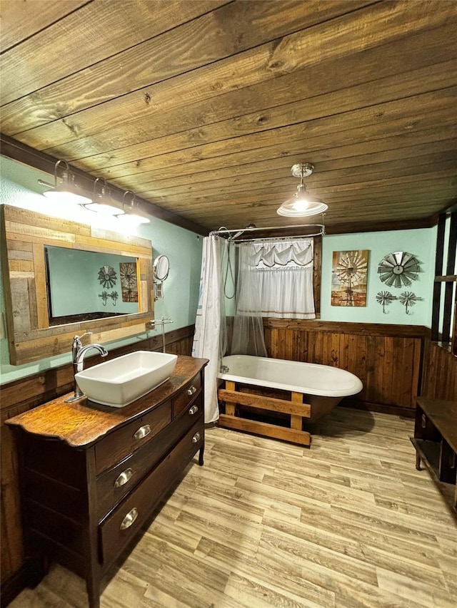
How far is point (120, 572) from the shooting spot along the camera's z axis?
49.8 inches

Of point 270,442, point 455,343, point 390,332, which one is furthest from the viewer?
point 390,332

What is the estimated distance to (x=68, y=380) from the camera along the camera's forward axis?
1.44 metres

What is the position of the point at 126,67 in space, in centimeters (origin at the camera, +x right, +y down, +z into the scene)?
(-34, -80, 79)

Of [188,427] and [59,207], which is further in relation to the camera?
[188,427]

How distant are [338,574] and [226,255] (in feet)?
8.63

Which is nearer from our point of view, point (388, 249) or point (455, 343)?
point (455, 343)

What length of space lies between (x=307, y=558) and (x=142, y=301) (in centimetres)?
201

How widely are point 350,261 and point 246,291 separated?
135 centimetres

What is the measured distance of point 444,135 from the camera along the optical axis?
1.15 metres

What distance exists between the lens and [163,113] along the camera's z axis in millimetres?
1001

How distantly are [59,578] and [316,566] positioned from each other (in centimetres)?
138

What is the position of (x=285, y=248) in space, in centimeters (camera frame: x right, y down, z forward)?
(77, -76, 320)

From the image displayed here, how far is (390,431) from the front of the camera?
2.48 meters

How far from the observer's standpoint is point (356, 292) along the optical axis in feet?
9.66

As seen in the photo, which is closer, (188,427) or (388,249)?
(188,427)

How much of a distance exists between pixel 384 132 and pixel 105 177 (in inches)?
66.1

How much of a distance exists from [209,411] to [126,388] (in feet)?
5.12

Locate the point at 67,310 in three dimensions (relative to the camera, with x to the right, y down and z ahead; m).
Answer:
(-1.01, 0.04, 1.47)

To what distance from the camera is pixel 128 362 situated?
170 cm

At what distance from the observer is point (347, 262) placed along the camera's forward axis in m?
2.96

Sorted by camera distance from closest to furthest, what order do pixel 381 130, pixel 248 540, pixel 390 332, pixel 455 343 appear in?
pixel 381 130
pixel 248 540
pixel 455 343
pixel 390 332

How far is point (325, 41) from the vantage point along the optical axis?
2.30ft
